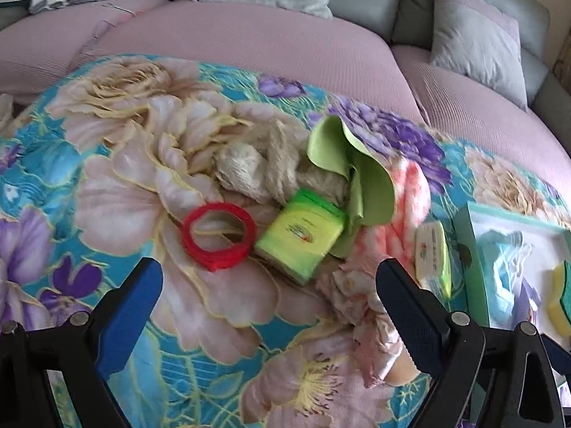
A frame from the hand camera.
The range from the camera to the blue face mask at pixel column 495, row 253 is 18.8 cm.
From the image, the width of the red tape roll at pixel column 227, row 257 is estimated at 5.7 cm.
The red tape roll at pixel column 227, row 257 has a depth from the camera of 19.7 cm.
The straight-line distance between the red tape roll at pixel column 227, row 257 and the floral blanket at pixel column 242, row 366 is 8.0 cm.
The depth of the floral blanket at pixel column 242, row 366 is 15.8 cm.
